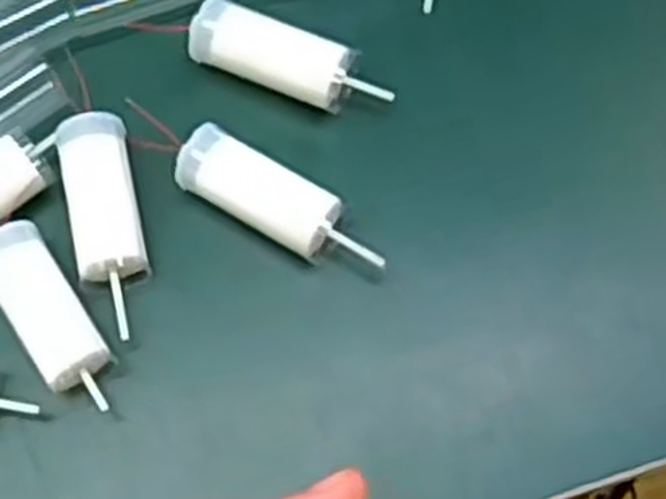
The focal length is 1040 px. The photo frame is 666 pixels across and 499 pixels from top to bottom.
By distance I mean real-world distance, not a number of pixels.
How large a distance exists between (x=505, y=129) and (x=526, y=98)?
0.013m

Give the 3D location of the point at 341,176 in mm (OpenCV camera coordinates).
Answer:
(2, -23, 325)

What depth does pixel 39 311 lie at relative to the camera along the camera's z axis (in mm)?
294

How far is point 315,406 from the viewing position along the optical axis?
298mm

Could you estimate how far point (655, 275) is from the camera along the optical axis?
0.314m

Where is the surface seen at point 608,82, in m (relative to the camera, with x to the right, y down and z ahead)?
(0.088, -0.053, 0.337)

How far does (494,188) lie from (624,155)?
0.142ft

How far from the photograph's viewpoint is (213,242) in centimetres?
31.5

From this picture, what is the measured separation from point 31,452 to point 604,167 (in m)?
0.192

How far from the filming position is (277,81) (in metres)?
0.320

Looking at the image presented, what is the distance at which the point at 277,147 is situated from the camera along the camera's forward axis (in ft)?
1.078

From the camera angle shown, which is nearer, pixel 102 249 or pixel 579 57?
pixel 102 249

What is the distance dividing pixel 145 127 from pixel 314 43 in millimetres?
58

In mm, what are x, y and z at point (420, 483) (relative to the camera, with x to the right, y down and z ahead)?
(24, 65, 291)

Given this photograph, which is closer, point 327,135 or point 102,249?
point 102,249

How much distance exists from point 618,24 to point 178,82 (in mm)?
144

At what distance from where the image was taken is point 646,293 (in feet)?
1.024

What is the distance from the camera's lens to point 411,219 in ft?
1.046

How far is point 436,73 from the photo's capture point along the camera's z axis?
1.103 feet

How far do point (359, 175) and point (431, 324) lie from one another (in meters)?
0.053
